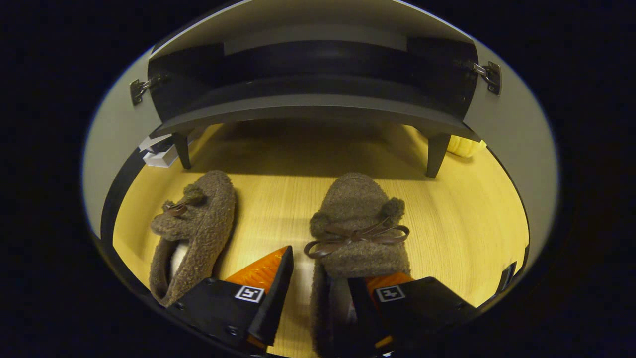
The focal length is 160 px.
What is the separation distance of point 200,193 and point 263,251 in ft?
0.33

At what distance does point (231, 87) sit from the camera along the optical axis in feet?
0.79

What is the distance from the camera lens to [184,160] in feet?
0.74

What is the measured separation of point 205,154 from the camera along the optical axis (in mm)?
270

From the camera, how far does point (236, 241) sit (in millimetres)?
161

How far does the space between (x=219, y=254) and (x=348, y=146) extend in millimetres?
277

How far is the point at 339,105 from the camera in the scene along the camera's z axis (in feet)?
0.44

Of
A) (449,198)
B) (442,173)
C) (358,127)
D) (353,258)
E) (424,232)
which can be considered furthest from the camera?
(358,127)

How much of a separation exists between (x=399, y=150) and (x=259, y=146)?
0.888 feet

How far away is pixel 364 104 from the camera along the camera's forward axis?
5.47 inches

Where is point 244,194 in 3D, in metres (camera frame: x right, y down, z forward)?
(-0.105, 0.019, 0.208)

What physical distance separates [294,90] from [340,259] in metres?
0.22

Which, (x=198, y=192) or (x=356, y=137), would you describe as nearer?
(x=198, y=192)

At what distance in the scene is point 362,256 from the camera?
0.316ft

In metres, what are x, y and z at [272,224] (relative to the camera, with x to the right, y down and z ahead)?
(-0.056, 0.058, 0.179)

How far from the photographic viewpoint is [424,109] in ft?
0.48

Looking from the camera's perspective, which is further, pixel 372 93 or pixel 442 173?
pixel 442 173

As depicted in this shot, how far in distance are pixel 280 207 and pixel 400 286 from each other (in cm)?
16.7

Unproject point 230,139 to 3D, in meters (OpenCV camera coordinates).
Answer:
(-0.195, -0.108, 0.301)

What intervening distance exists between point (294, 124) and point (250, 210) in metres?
0.24

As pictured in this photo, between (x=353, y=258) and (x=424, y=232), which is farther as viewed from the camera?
(x=424, y=232)

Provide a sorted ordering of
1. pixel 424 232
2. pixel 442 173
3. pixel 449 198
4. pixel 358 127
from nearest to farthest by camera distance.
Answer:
pixel 424 232 → pixel 449 198 → pixel 442 173 → pixel 358 127

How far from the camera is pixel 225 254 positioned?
149 millimetres
